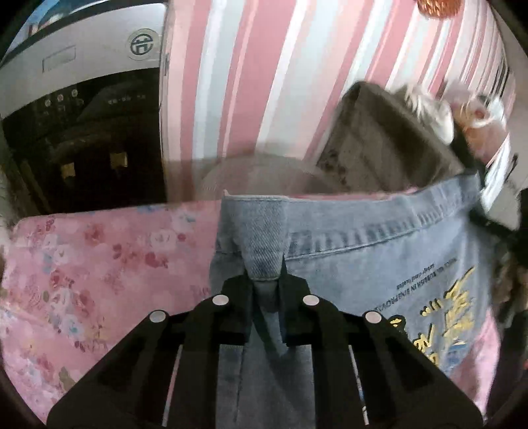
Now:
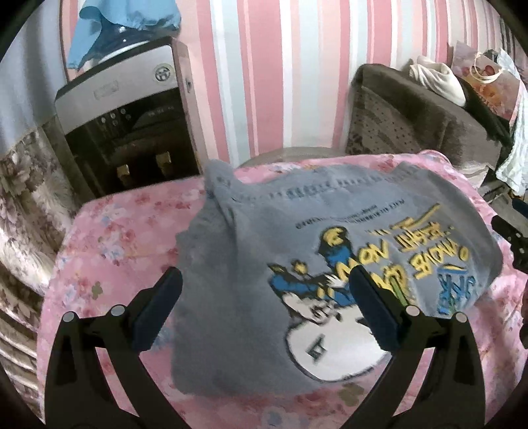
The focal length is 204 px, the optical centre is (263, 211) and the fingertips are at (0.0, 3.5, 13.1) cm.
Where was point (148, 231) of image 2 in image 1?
[112, 299]
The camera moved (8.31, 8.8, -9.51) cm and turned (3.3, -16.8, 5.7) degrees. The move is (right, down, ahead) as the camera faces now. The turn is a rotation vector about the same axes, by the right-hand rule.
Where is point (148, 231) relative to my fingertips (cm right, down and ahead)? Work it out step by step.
Match in image 1: (112, 299)
Lens distortion: too large to triangulate
Estimated depth ≈ 29.0 cm
Right of the camera ≈ -18.5 cm
Down from the camera ≈ 3.1 cm
Offset = (right, down, depth) - fingertips = (-18.5, 3.1, 29.0) - (0.0, 3.5, 13.1) = (-18.5, -0.4, 15.9) cm
Would the fingertips close on that exact spot? no
